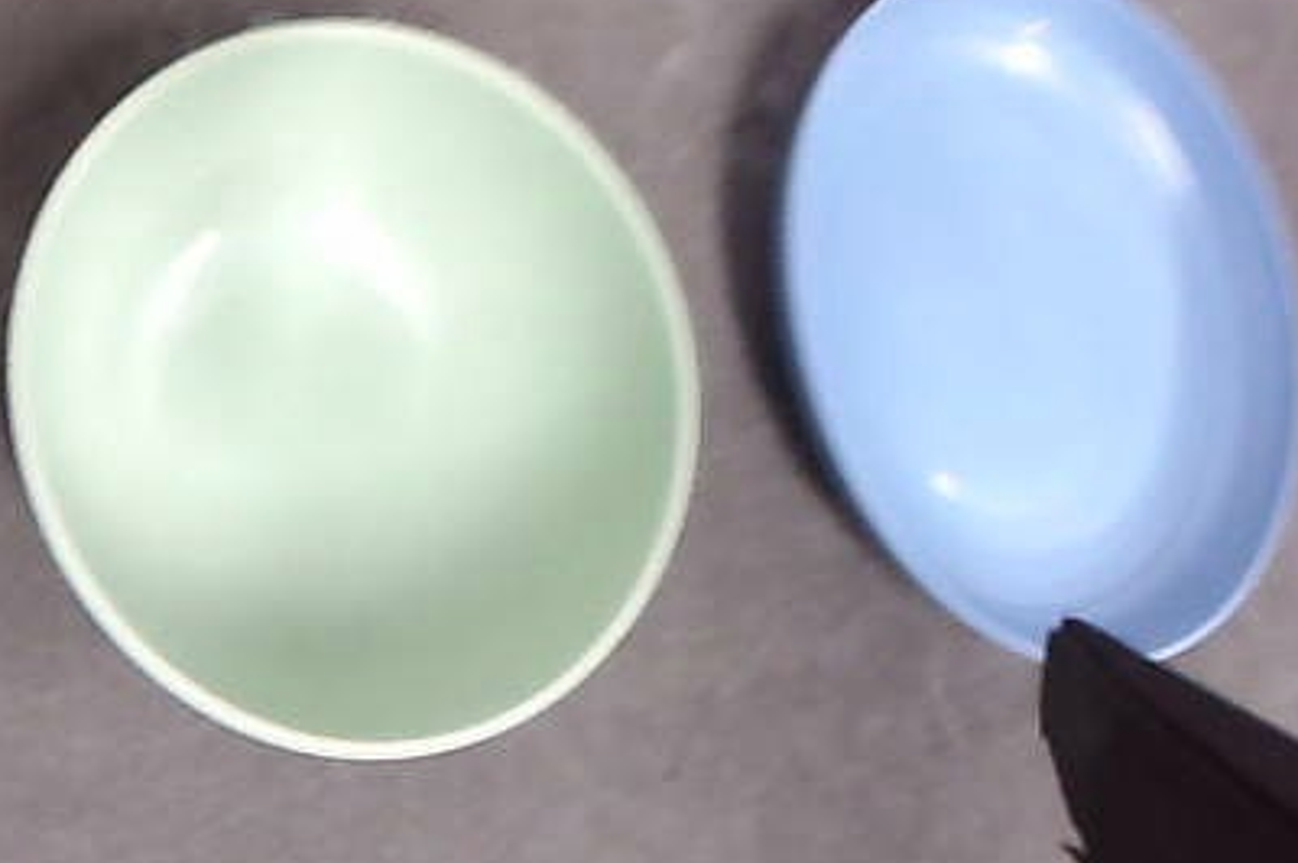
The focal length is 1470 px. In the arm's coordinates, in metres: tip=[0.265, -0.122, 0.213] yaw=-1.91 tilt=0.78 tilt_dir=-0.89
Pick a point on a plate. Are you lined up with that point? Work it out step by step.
Plate: at (1043, 300)
Spot straight below the gripper: (59, 722)
Gap right in the image ≈ 0.273 m
Gap up in the image ≈ 0.121 m
Image right, in the arm's axes = (cos(yaw), sin(yaw)) = (cos(-1.91), sin(-1.91)) = (-0.333, -0.943)
Image up, in the arm's axes = (-sin(yaw), cos(yaw)) = (0.943, -0.333)
Move = gap right × image right + gap up × image up = 0.273 × (-0.333, -0.943) + 0.121 × (0.943, -0.333) = (0.023, -0.298) m
Goal = tip + move = (0.265, -0.122) + (0.023, -0.298) = (0.288, -0.420) m
Distance to move = √(0.023² + (-0.298)²) = 0.299 m
Lined up (within 0.02 m)? 0.299 ≥ 0.02, so no
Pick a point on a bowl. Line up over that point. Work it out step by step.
Bowl: at (355, 387)
Spot straight below the gripper: (59, 722)
Gap right in the image ≈ 0.054 m
Gap up in the image ≈ 0.069 m
Image right, in the arm's axes = (cos(yaw), sin(yaw)) = (cos(-1.91), sin(-1.91)) = (-0.333, -0.943)
Image up, in the arm's axes = (-sin(yaw), cos(yaw)) = (0.943, -0.333)
Move = gap right × image right + gap up × image up = 0.054 × (-0.333, -0.943) + 0.069 × (0.943, -0.333) = (0.047, -0.074) m
Goal = tip + move = (0.265, -0.122) + (0.047, -0.074) = (0.312, -0.196) m
Distance to move = √(0.047² + (-0.074)²) = 0.088 m
Lined up already (within 0.02 m)? 0.088 ≥ 0.02, so no
